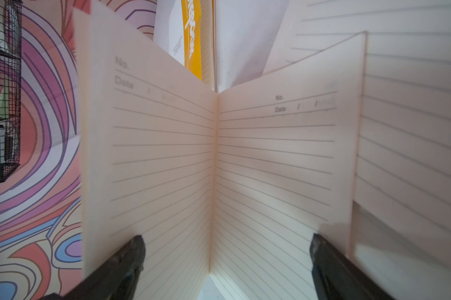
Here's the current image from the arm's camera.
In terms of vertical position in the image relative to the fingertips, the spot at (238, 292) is further down.
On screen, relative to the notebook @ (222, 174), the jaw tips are lower.
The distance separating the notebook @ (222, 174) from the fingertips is 9.2 cm.
